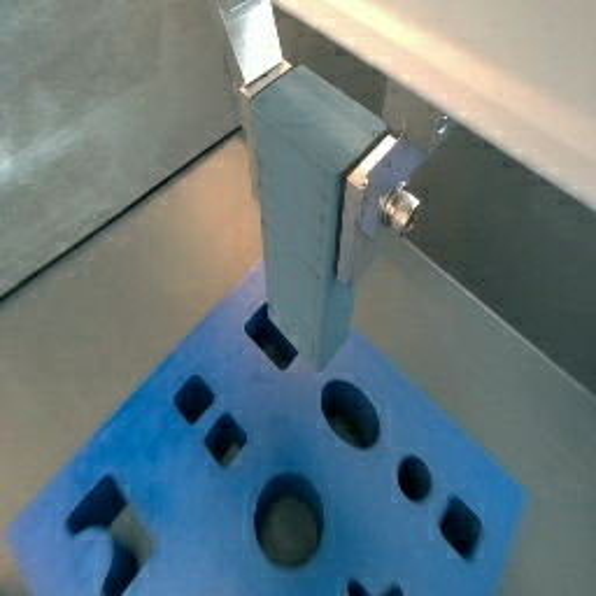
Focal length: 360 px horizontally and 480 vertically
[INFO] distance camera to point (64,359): 31.7 cm
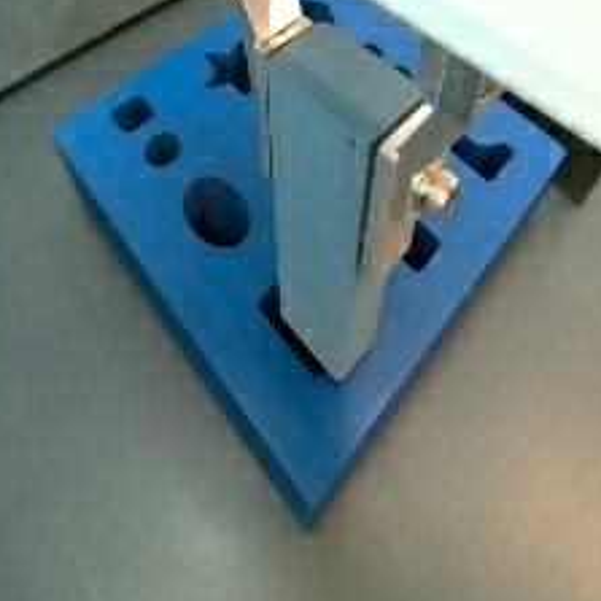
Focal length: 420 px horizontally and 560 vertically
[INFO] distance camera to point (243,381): 19.2 cm
